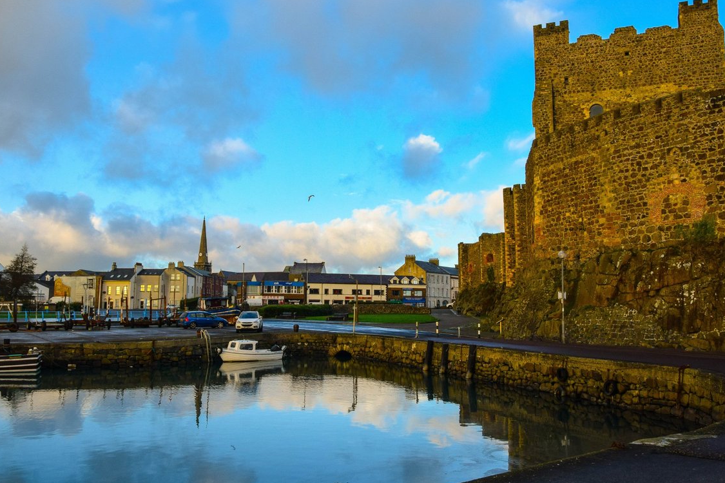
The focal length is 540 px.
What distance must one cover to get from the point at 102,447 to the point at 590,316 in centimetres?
1789

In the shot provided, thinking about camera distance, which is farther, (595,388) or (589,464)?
(595,388)

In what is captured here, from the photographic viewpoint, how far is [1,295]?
69295mm

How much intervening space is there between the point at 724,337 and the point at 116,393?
74.5 ft

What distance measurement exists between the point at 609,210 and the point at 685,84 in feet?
38.7

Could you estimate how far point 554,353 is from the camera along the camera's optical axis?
18.9m

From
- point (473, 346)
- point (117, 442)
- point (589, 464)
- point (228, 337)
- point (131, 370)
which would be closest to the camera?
point (589, 464)

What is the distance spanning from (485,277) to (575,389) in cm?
3743

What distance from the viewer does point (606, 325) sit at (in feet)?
69.3

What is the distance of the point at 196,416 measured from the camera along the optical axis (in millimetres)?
18359

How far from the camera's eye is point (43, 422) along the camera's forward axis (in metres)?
17.3

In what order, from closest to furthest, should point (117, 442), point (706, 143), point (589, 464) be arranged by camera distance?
point (589, 464), point (117, 442), point (706, 143)

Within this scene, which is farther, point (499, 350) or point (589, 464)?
point (499, 350)

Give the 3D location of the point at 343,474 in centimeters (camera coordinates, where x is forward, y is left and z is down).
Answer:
(1211, 43, 520)

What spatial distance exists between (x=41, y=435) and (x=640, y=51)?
3293cm

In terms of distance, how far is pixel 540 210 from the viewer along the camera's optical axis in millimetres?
27173

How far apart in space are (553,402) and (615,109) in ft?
42.2

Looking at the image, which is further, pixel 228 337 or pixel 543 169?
pixel 228 337

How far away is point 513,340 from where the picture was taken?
2516cm

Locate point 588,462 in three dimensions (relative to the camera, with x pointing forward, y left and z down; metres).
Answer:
(7.50, -3.10, 3.05)

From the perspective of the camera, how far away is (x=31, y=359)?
87.0 ft

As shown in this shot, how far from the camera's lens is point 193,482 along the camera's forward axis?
452 inches

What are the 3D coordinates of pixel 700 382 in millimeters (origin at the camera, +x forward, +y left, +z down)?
(13395, -8309, 3476)
